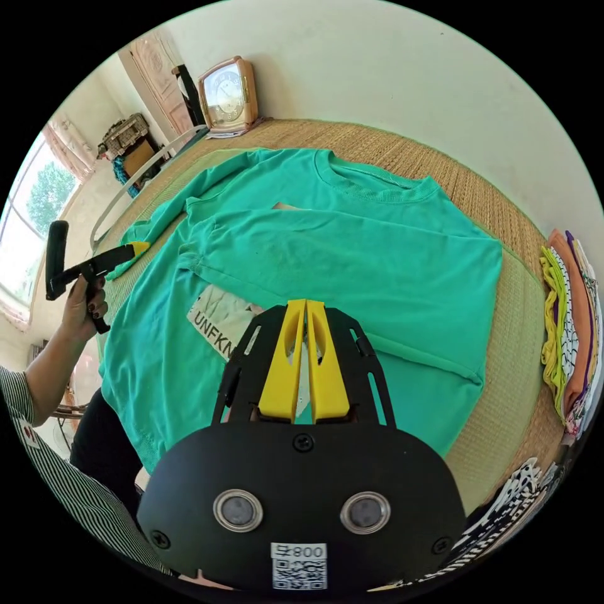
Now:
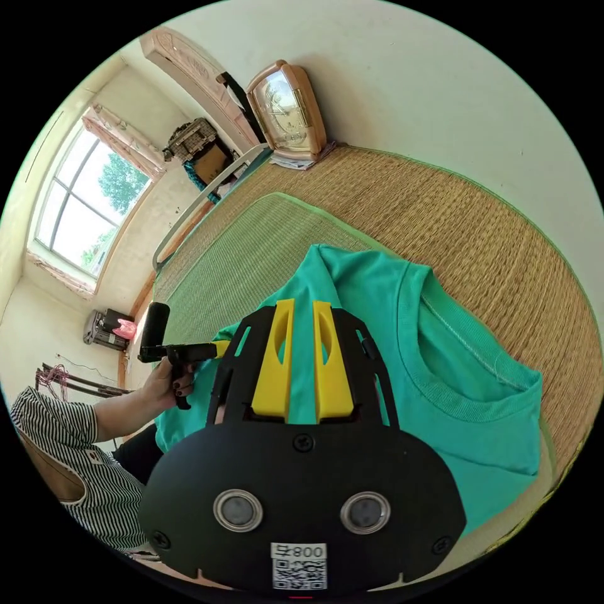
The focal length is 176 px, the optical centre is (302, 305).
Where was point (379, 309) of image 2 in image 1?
[305, 170]
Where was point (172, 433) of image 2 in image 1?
[120, 365]
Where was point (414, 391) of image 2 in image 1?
[342, 193]
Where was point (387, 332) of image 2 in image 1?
[312, 177]
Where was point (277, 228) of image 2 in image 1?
hidden
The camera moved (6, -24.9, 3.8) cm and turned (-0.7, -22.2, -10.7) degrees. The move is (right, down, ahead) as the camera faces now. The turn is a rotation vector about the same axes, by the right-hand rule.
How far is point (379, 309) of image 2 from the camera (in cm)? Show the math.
In image 1: (305, 170)
Lens distortion: too large to triangulate
Estimated depth ≈ 20.4 cm
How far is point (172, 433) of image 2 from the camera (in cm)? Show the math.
In image 1: (120, 365)
Lens distortion: too large to triangulate
Estimated depth ≈ 27.8 cm
